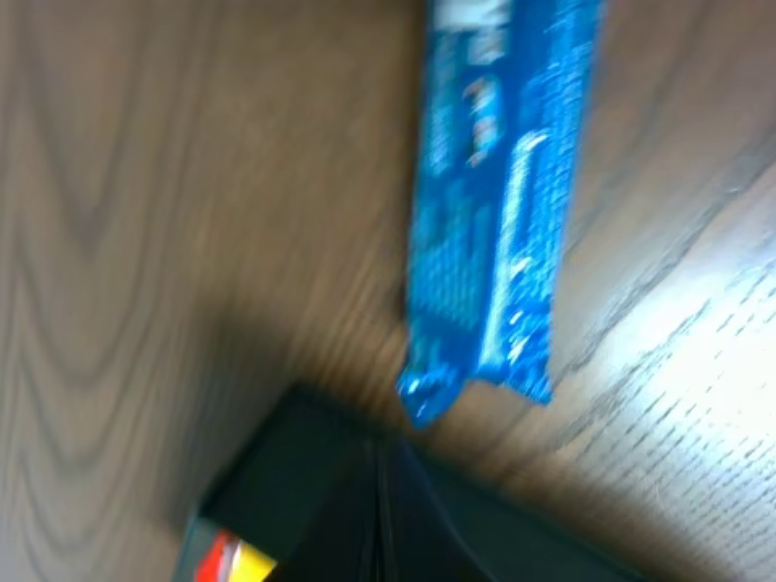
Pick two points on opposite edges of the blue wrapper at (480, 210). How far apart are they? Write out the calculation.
Actual size ≈ 4.2 cm
Edges: (415, 205), (563, 218)
Size in pixels = √((563 − 415)² + (218 − 205)²) = 149 px
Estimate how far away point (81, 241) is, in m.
0.258
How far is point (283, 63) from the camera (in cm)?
18.4
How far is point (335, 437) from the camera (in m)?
0.228
